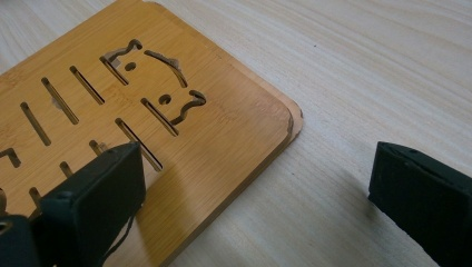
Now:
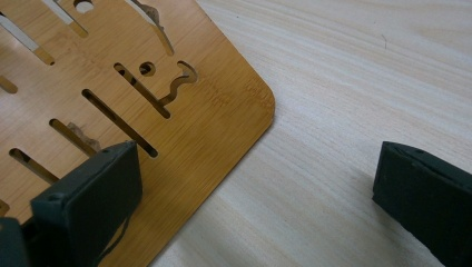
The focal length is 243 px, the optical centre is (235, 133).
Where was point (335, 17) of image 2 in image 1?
[436, 67]
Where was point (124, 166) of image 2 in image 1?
on the gripper
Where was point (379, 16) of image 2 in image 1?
out of view
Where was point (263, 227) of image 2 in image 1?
out of view
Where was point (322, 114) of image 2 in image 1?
hidden
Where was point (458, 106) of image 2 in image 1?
out of view
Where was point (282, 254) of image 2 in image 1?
out of view
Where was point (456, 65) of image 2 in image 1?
out of view
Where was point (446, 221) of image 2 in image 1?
on the gripper
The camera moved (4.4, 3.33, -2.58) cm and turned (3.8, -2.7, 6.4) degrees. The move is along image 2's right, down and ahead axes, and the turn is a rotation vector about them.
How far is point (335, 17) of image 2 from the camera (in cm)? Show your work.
In image 1: (436, 67)
Lens distortion: small
Without the rotation = (436, 67) rotated by (-3.8, 2.7, -6.4) degrees = (444, 59)
Parallax in x = 444 - 335 = 109 px
Pixels from centre = 444 - 235 = 209 px
Depth = (focal length * move right - pixels from centre * move ahead) / parallax = (243 * 4.4 - 209 * (-2.58)) / 109 = (1069.2 - (-539.22)) / 109 = 1608.42 / 109 = 14.8 cm
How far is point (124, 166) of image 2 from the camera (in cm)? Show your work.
In image 1: it moves with the camera, so can't triangulate
Depth: about 7.3 cm
